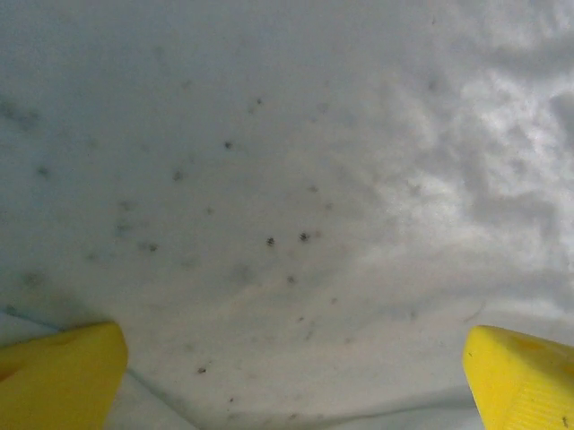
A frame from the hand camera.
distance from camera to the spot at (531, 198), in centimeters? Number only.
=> 15.3
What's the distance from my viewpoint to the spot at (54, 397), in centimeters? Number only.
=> 6.9
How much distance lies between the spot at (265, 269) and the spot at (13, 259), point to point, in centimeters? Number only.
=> 6.2
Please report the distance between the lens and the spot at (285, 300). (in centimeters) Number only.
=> 11.3
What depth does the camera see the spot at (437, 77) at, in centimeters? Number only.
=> 10.9
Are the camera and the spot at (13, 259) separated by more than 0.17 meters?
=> nope
